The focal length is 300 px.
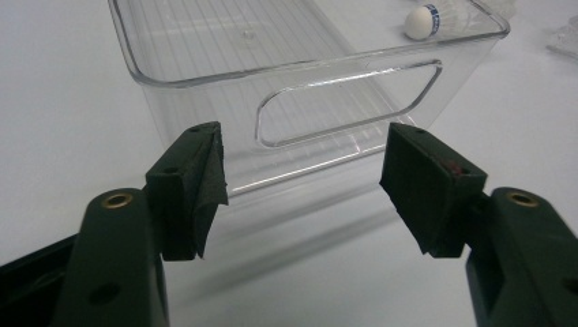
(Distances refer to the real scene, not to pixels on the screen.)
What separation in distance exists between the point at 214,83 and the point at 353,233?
0.10m

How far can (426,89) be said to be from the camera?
143 millimetres

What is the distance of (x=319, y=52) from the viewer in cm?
22.7

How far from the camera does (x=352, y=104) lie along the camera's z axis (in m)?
0.20

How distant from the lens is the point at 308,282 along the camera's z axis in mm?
131

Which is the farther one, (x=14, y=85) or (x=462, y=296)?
(x=14, y=85)

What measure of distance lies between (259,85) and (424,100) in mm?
99

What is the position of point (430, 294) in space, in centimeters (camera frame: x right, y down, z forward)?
(6.6, 6.1, 13.6)

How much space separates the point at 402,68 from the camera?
11.9 centimetres

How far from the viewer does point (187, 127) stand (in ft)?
0.29

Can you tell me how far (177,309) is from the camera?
0.384 ft

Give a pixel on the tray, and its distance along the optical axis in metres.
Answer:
(306, 68), 0.093 metres

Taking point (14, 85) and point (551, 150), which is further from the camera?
point (551, 150)

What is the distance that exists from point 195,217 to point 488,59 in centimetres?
29.4

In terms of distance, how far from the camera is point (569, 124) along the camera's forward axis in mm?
224

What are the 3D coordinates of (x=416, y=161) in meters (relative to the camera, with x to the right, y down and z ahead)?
(0.038, -0.001, 0.088)

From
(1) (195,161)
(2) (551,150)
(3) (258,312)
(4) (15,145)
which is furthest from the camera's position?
(2) (551,150)

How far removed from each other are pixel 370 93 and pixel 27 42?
227mm
